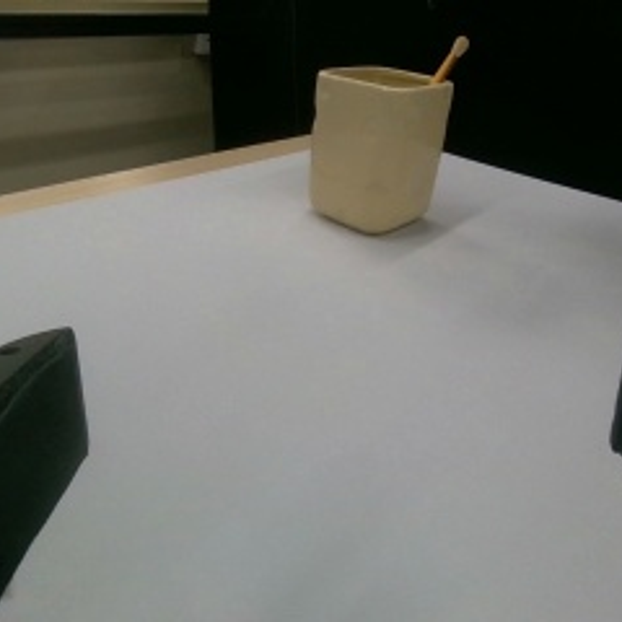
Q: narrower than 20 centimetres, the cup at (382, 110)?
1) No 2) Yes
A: 2)
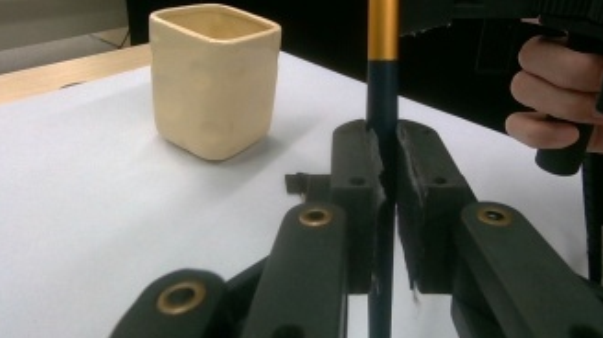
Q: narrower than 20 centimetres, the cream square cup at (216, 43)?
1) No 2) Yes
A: 2)
